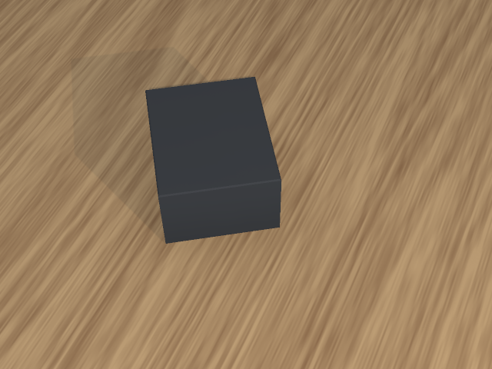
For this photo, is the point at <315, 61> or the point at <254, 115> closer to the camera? The point at <254, 115>
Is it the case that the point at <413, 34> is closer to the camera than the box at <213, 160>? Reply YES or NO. NO
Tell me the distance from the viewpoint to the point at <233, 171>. 43.8 centimeters
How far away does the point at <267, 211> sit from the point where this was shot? 45.4 centimeters
